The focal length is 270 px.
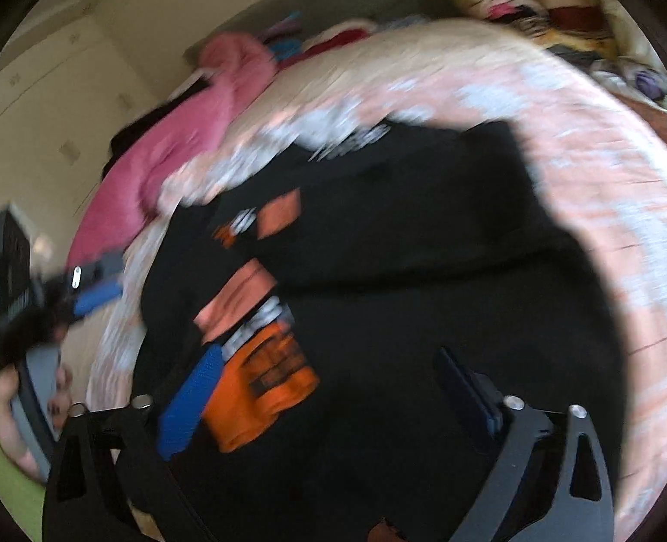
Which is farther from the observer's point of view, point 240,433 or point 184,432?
point 240,433

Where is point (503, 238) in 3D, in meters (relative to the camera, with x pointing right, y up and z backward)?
(0.112, 0.021, -0.148)

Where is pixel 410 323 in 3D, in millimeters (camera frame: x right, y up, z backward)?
(46, -31, -152)

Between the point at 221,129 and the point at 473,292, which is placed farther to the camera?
the point at 221,129

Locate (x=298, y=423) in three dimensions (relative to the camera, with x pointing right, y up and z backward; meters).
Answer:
(-0.020, -0.091, -0.138)

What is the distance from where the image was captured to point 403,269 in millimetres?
173

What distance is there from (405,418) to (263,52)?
1826mm

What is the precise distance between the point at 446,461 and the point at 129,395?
326mm

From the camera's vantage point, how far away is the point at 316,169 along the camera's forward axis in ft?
0.934

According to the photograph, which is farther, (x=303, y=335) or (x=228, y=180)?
(x=228, y=180)

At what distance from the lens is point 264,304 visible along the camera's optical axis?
7.74 inches

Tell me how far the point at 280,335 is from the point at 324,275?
5.4 cm

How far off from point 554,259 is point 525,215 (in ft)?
0.121

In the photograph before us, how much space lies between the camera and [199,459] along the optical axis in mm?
140

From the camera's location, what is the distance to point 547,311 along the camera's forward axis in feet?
0.369

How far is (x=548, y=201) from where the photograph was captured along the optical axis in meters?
0.154

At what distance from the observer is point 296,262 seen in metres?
0.210

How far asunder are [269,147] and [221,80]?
65.6 cm

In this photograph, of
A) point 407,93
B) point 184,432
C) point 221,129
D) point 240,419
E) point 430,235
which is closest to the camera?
point 184,432

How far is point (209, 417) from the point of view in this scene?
0.155 meters

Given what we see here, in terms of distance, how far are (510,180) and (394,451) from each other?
0.200m

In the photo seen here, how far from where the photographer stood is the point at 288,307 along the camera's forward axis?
194 millimetres

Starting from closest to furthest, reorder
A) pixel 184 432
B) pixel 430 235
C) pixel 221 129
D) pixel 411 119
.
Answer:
pixel 184 432 < pixel 430 235 < pixel 411 119 < pixel 221 129
